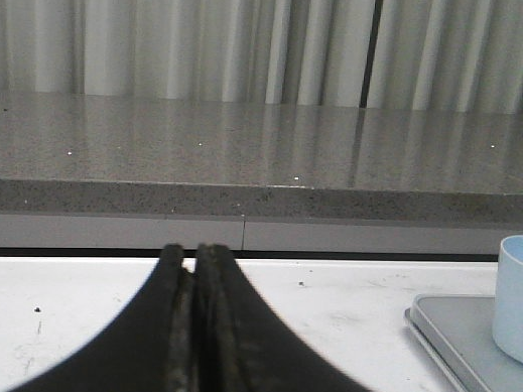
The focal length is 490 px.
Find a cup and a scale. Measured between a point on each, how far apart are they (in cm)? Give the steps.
Cup: pixel (508, 305), depth ~ 38.3 cm
Scale: pixel (449, 324), depth ~ 43.1 cm
Difference in the image plane ~ 3.7 cm
Depth difference = 43.1 - 38.3 = 4.8 cm
Straight-line distance = sqrt(difference in the image plane**2 + depth difference**2) = sqrt(3.7**2 + 4.8**2) = 6.1 cm
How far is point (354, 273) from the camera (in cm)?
59.2
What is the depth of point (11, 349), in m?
0.425
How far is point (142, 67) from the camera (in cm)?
120.4
